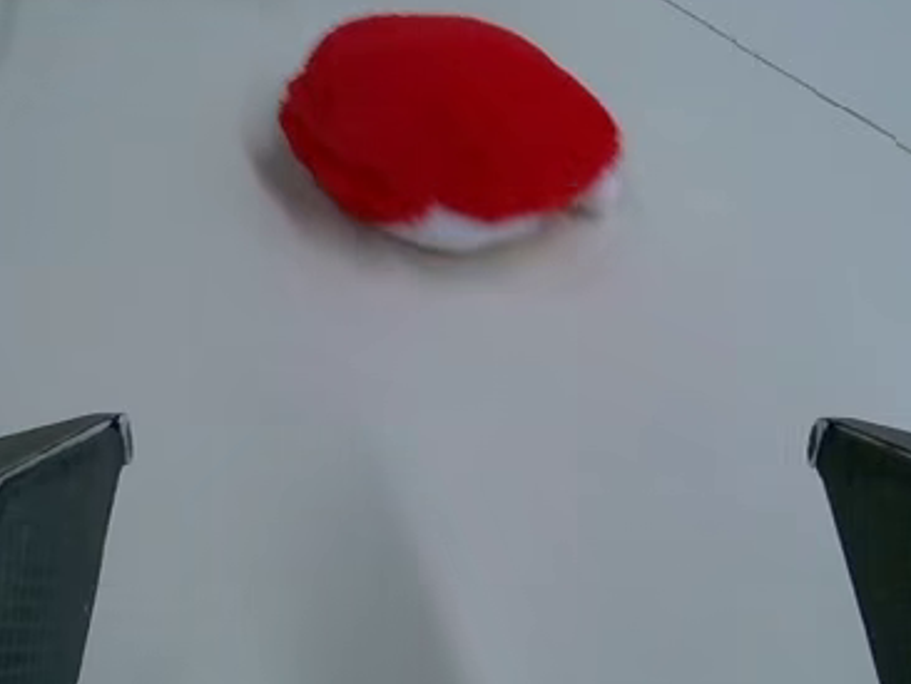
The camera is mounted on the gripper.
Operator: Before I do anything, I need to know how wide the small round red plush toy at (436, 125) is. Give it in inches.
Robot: 3.0 inches
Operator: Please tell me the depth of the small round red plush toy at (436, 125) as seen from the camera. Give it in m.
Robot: 0.209 meters
